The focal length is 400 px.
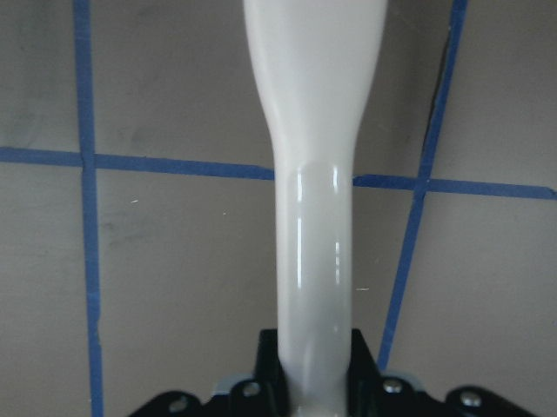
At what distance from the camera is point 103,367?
32.8 cm

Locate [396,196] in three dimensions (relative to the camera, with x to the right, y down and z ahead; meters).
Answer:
(0.085, -0.007, 0.303)

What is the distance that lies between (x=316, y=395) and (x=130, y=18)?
23.9 cm

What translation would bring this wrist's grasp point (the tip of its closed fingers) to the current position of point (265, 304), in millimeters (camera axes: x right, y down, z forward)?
(-26, 19, 164)

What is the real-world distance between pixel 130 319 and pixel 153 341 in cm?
2.7

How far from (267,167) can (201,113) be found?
58 millimetres

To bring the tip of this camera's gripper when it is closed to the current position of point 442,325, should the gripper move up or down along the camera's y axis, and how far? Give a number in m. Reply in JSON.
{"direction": "down", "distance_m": 0.043}

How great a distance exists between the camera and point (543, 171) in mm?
307

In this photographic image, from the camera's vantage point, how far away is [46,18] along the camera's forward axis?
0.245m

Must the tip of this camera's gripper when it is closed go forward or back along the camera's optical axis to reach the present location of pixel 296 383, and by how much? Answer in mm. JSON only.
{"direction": "back", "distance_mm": 31}

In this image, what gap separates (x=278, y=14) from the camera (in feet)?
0.375

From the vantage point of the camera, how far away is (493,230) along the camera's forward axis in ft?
1.049

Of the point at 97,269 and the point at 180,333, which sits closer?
the point at 97,269

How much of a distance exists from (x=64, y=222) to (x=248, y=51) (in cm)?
17.6

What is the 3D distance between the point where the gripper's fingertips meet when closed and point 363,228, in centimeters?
16.3

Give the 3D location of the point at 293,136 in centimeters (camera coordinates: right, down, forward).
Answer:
(0.3, -2.1, 12.0)

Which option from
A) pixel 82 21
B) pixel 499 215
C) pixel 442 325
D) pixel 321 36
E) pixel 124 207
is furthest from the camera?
pixel 442 325

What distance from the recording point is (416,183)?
0.300m

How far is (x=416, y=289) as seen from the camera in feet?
1.085

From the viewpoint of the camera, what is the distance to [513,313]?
0.348 meters

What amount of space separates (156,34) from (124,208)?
121mm

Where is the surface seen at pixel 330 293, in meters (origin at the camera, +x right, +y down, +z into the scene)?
(0.015, 0.027, 0.126)

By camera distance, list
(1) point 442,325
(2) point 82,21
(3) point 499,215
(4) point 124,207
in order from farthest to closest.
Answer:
(1) point 442,325 > (3) point 499,215 > (4) point 124,207 > (2) point 82,21

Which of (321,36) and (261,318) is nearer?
(321,36)

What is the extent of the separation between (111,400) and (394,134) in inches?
12.45

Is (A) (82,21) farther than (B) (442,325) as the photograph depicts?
No

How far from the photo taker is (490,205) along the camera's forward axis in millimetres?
312
